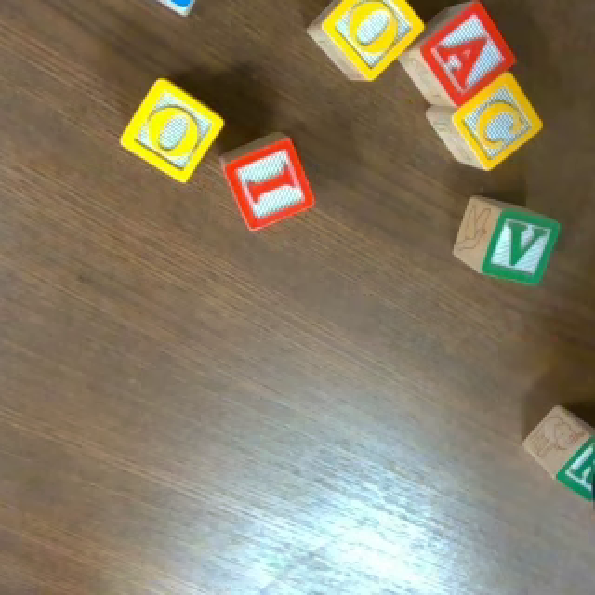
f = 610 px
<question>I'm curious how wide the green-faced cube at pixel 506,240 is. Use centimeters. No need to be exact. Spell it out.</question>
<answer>four centimetres</answer>
